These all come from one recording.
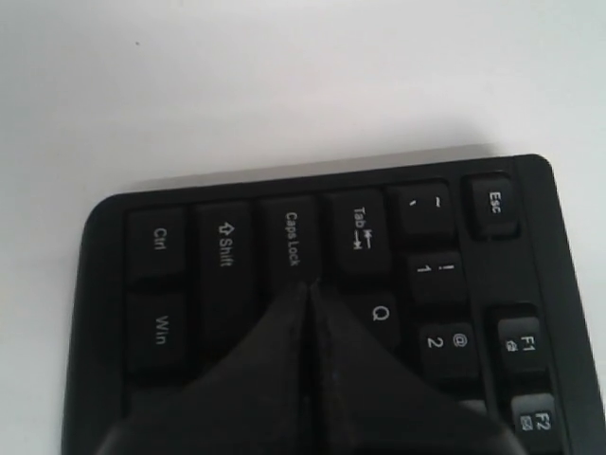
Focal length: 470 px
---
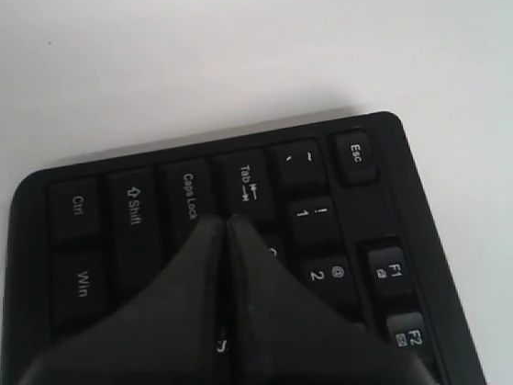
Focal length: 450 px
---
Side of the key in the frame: left.
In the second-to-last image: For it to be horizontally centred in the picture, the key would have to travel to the right.
